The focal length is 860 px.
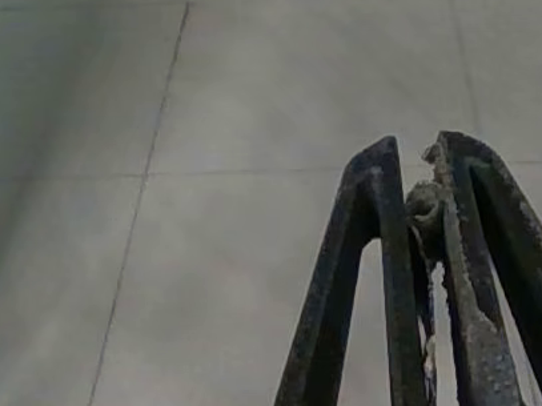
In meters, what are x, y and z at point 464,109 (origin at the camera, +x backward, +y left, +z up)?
(-1.445, -0.334, 0.160)

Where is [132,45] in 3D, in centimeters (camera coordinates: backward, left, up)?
(-162.8, 25.5, 29.4)

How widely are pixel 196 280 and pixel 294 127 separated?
1.154 ft

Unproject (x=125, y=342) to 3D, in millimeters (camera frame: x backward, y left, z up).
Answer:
(-1167, 190, -187)

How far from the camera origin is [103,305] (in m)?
1.214

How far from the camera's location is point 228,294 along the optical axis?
1.208 meters

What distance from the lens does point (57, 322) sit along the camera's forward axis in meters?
1.198

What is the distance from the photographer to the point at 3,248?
129.9 centimetres

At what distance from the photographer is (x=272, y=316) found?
1176mm

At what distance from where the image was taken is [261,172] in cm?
137.3

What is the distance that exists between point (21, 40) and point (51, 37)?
5.5 centimetres

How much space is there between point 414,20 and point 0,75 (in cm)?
77.5

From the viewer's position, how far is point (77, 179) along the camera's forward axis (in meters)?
1.392

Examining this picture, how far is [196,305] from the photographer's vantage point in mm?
1201

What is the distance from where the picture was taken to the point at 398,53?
1.563 m
